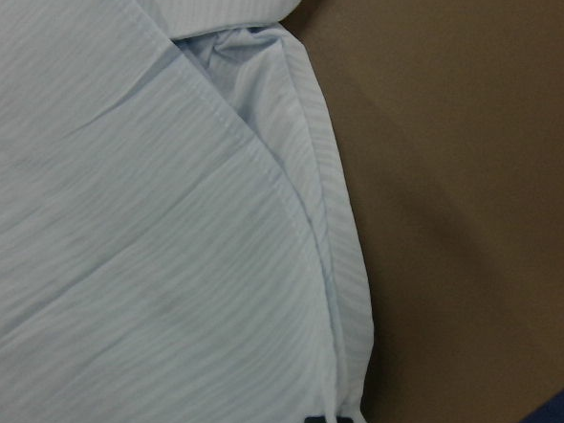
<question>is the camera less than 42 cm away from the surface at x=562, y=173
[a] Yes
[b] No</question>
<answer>a</answer>
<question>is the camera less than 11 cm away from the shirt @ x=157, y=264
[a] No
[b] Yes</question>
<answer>a</answer>
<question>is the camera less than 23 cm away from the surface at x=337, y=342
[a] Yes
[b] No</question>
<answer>a</answer>
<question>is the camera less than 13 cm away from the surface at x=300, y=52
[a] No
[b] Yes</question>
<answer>a</answer>
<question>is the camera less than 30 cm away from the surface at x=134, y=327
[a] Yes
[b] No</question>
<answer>a</answer>
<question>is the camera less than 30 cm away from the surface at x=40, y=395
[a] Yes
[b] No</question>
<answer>a</answer>
